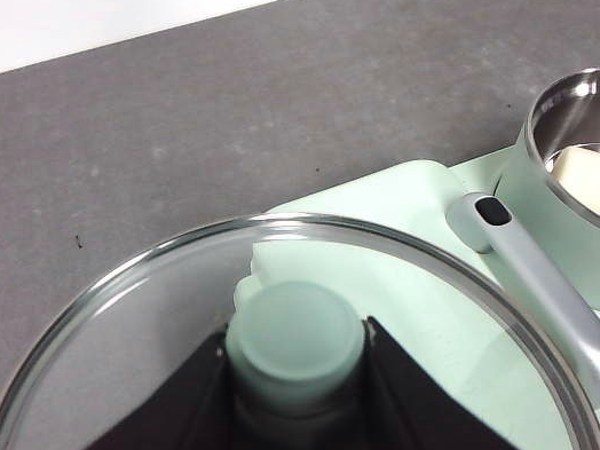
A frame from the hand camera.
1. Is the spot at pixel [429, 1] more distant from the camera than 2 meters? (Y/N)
N
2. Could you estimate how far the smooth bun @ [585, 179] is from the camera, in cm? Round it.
~34 centimeters
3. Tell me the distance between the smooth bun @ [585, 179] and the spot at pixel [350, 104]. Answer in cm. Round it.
~28 centimeters
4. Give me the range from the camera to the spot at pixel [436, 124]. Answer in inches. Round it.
~21 inches
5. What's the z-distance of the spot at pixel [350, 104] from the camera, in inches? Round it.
~22 inches
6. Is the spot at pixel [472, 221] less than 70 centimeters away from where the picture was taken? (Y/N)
Y
